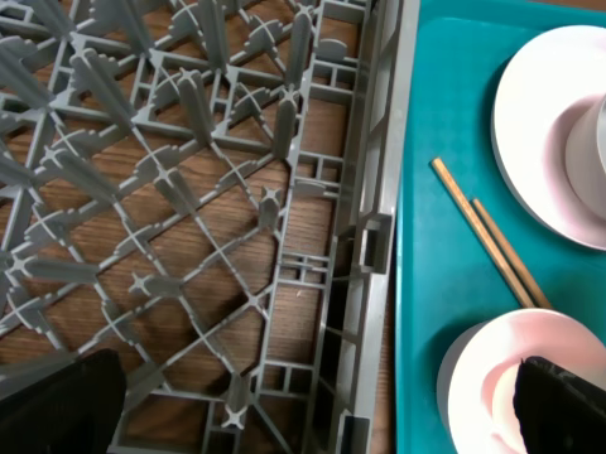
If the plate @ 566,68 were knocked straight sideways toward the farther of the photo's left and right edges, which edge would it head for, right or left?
left
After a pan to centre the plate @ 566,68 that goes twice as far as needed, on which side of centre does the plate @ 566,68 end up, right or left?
left
